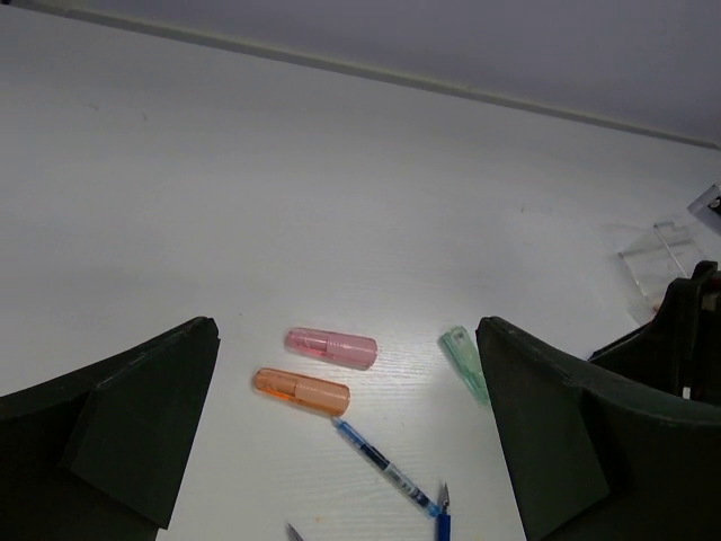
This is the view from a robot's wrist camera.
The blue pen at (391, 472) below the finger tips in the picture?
Yes.
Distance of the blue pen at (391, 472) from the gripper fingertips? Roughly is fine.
The blue pen at (391, 472) is 11in away.
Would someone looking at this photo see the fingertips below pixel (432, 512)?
No.
